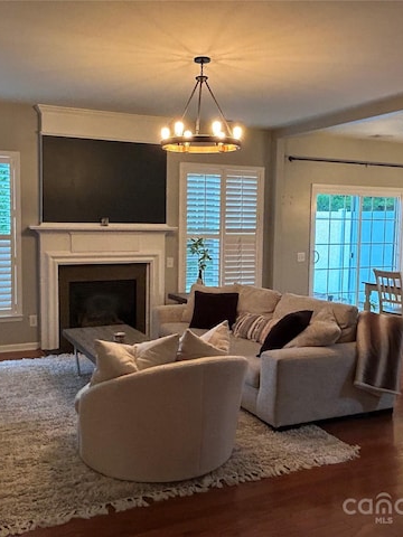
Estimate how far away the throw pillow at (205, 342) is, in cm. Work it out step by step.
Endpoints: (179, 344), (230, 337)
Actual size: about 29.1 cm
Size in the image = sqrt((230 - 179)^2 + (344 - 337)^2) = 51 px
Focal length: about 510 px
Distance = focal length * actual size / size in the image = 510 * 29.1 / 51 = 291.0 cm
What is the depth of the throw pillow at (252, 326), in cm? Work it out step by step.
Endpoints: (234, 324), (266, 332)
Actual size: about 30.4 cm
Size in the image = sqrt((266 - 234)^2 + (332 - 324)^2) = 33 px
Distance = focal length * actual size / size in the image = 510 * 30.4 / 33 = 469.8 cm
